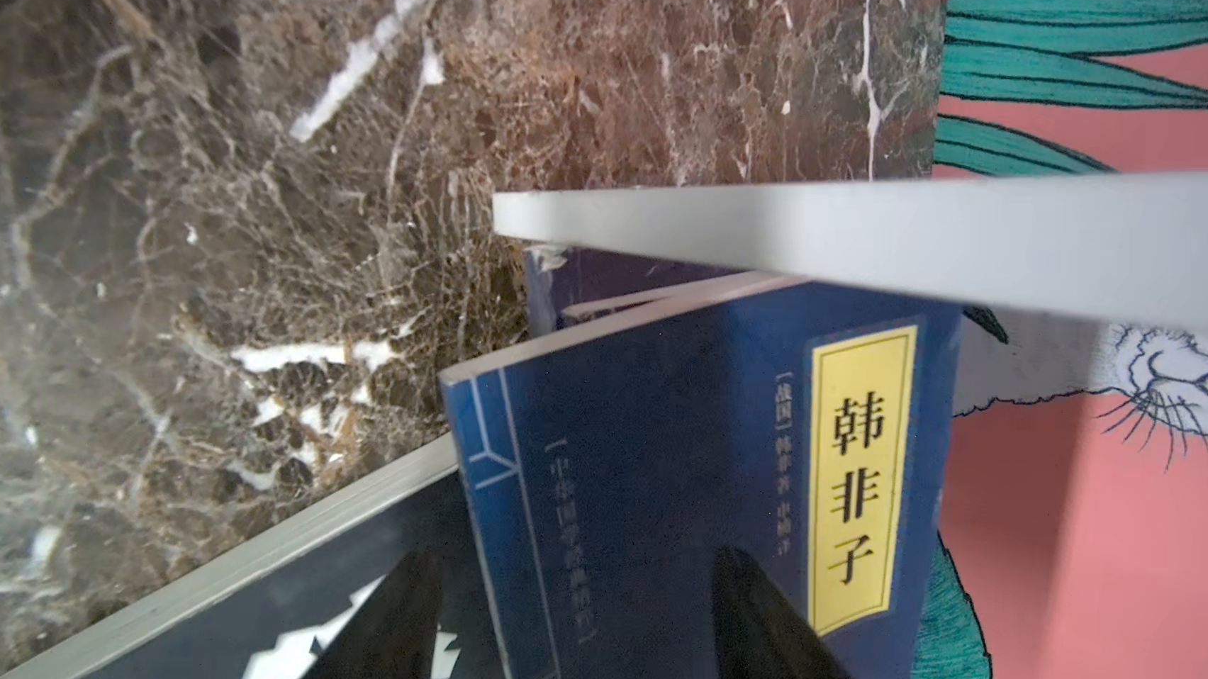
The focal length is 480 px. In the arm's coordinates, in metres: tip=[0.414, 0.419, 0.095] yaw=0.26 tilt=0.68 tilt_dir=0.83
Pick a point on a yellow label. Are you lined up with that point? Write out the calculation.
Yellow label: at (864, 368)
Where the gripper would land if lowered vertically: (543, 556)
Offset right in the image ≈ 0.083 m
Offset up in the image ≈ 0.031 m
Image right, in the arm's axes = (cos(yaw), sin(yaw)) = (cos(0.26), sin(0.26)) = (0.966, 0.257)
Image up, in the arm's axes = (-sin(yaw), cos(yaw)) = (-0.257, 0.966)
Move = offset right × image right + offset up × image up = 0.083 × (0.966, 0.257) + 0.031 × (-0.257, 0.966) = (0.072, 0.051) m
Goal = tip + move = (0.414, 0.419) + (0.072, 0.051) = (0.486, 0.470) m
Distance to move = √(0.072² + 0.051²) = 0.088 m
Lined up (within 0.02 m)? 0.088 ≥ 0.02, so no
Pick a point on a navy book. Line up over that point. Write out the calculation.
Navy book: at (741, 412)
Where the gripper would land if lowered vertically: (543, 556)
Offset right in the image ≈ 0.047 m
Offset up in the image ≈ 0.024 m
Image right, in the arm's axes = (cos(yaw), sin(yaw)) = (cos(0.26), sin(0.26)) = (0.966, 0.257)
Image up, in the arm's axes = (-sin(yaw), cos(yaw)) = (-0.257, 0.966)
Move = offset right × image right + offset up × image up = 0.047 × (0.966, 0.257) + 0.024 × (-0.257, 0.966) = (0.039, 0.035) m
Goal = tip + move = (0.414, 0.419) + (0.039, 0.035) = (0.453, 0.454) m
Distance to move = √(0.039² + 0.035²) = 0.052 m
Lined up before moving (within 0.02 m)? 0.052 ≥ 0.02, so no
